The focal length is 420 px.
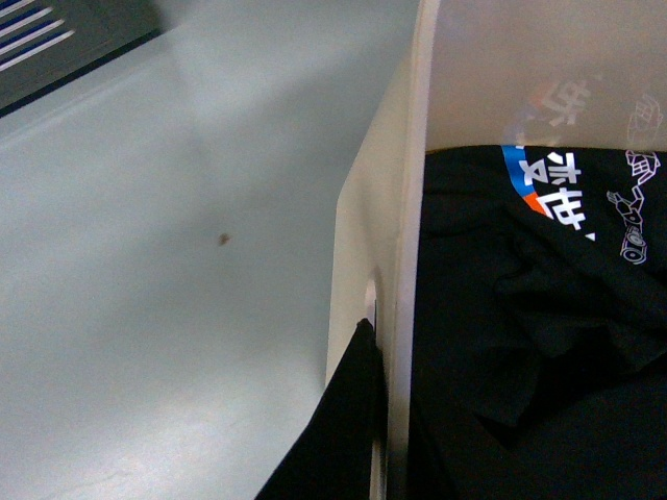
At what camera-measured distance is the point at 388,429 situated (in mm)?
71

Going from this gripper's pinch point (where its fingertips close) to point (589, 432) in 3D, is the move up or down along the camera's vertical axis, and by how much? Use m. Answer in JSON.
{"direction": "down", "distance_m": 0.077}

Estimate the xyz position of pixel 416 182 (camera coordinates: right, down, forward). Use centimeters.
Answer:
(1.4, -1.3, 7.2)

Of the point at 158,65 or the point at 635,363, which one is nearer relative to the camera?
the point at 635,363

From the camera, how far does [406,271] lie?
0.07m

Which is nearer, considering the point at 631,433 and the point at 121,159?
the point at 631,433

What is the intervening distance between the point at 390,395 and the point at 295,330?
23.7 cm

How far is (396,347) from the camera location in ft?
0.24

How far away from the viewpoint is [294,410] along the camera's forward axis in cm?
29.9

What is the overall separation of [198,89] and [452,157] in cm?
19.6

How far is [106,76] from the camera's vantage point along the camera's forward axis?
12.03 inches

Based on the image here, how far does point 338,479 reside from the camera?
5.7cm

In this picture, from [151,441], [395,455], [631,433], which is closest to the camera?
[395,455]

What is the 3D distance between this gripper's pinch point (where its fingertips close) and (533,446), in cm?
18.5

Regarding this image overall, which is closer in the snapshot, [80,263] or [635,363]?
[635,363]

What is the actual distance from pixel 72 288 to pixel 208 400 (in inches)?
4.95

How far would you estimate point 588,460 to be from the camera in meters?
0.23

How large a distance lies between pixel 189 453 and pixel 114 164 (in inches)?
8.46

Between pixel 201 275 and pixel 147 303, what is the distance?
0.04 m

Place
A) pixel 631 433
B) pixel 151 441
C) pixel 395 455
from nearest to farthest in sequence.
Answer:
pixel 395 455 < pixel 631 433 < pixel 151 441

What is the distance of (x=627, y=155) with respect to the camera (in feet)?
0.84

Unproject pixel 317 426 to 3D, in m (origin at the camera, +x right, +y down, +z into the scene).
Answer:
(-0.002, 0.027, 0.065)

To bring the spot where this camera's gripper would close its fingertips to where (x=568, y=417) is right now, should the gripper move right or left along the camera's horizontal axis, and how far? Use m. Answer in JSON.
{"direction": "right", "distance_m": 0.124}

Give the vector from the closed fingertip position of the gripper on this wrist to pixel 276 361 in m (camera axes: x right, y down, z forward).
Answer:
(-0.050, 0.056, 0.200)

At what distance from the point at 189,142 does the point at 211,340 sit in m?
0.15

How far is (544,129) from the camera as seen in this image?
0.760 ft

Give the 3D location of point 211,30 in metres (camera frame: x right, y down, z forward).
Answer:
(-0.094, -0.173, 0.317)
